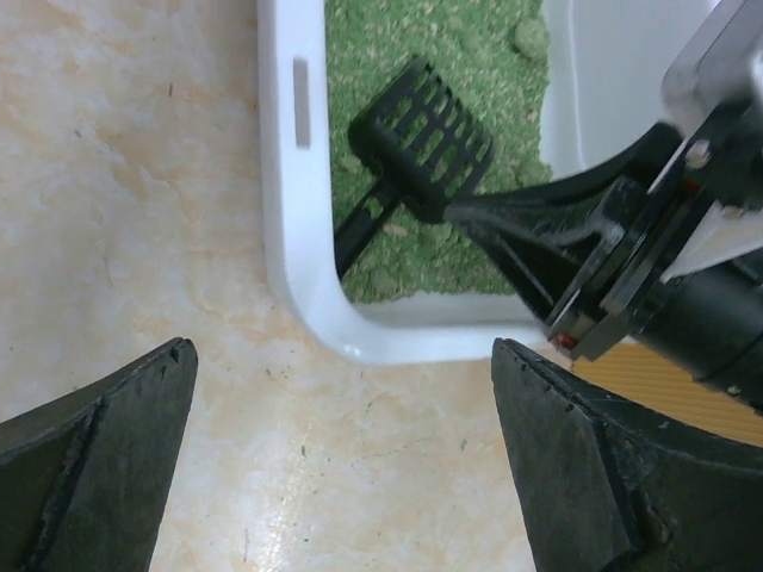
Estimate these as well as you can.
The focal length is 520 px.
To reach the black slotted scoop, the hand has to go right.
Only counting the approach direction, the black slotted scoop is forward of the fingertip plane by twenty-three centimetres.
